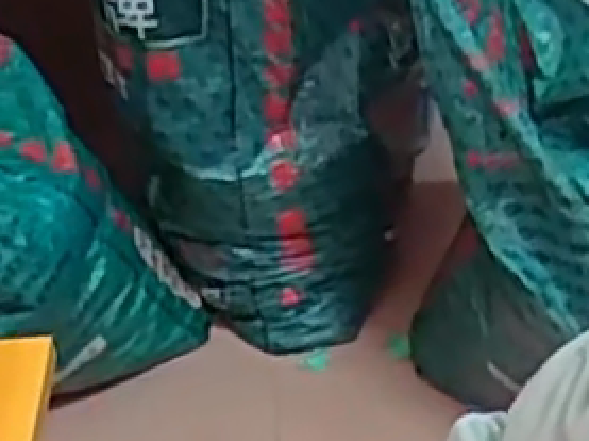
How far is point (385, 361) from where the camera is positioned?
1.24 m

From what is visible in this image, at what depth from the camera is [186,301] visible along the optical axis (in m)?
1.30

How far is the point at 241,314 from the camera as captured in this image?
4.202 ft

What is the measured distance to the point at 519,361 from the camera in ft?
3.55

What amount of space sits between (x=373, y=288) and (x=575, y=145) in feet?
1.07

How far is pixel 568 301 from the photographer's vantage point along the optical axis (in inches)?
40.20

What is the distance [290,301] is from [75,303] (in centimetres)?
23.4

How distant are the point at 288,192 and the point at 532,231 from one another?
1.003 feet

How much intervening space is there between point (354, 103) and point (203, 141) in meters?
0.16

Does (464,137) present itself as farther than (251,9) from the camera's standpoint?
No

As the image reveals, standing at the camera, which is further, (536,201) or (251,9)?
(251,9)

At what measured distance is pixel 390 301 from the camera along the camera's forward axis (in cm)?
127.8

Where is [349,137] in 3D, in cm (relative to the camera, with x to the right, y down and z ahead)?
(5.6, -8.4, 122.1)

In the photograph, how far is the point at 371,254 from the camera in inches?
50.60

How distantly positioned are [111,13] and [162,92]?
0.09 meters

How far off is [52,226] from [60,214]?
0.01 metres

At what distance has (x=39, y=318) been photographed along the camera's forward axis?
1.10 m

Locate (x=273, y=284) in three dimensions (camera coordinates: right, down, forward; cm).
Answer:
(-2.2, 6.6, 126.0)

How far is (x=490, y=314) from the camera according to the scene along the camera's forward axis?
43.30 inches

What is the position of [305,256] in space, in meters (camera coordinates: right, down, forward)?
(0.011, 0.037, 1.261)
